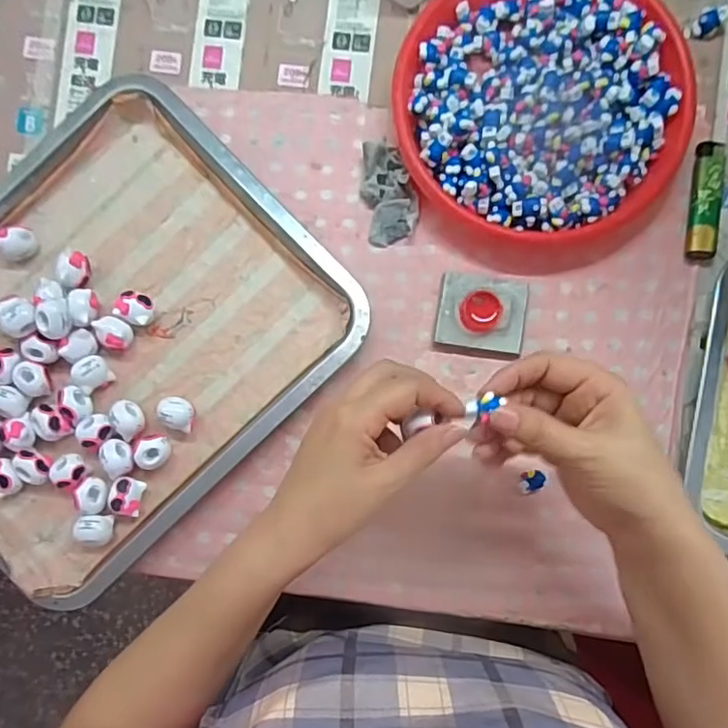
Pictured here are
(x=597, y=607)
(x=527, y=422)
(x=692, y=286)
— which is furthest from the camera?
(x=692, y=286)

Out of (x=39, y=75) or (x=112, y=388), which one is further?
(x=39, y=75)

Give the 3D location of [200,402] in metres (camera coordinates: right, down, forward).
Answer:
(-0.118, 0.033, 0.408)

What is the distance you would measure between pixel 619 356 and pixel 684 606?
0.182 m

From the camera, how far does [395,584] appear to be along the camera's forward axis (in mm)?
382

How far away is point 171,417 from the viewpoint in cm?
38.5

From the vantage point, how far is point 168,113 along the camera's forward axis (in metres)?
0.431

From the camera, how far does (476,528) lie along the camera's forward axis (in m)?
0.394

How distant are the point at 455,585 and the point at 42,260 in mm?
379

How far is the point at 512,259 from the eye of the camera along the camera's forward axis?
1.425ft

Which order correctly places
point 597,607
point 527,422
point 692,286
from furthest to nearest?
point 692,286
point 597,607
point 527,422

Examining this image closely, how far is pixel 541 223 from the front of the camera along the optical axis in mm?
425

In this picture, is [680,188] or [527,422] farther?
[680,188]

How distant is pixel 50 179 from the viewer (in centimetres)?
43.0

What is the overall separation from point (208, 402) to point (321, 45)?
0.272 metres

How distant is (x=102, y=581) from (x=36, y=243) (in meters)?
0.245

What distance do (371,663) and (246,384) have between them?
0.215m

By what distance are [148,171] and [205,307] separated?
0.349 feet

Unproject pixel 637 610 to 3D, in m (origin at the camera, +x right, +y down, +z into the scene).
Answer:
(0.162, 0.150, 0.327)

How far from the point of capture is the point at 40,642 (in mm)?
987

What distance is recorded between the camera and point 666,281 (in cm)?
43.6

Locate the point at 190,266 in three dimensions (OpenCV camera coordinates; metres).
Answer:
(-0.126, -0.063, 0.427)

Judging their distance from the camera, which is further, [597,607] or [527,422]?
[597,607]
